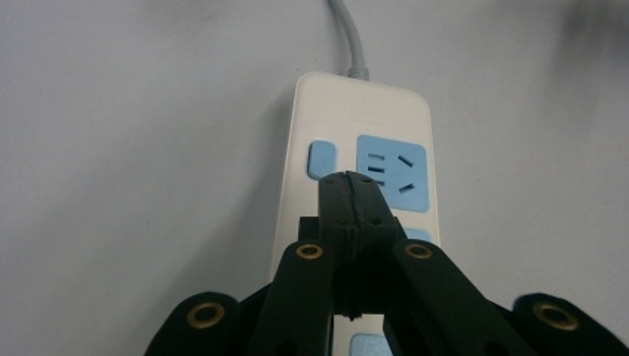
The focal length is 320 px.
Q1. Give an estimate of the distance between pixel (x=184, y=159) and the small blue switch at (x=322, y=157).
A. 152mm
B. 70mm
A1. B

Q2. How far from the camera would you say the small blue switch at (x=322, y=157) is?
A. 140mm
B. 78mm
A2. A

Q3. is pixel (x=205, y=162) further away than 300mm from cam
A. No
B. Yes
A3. A

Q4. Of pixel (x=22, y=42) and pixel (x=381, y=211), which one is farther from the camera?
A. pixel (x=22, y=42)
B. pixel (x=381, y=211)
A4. A

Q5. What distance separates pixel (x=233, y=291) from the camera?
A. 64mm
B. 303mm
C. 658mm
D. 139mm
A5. D

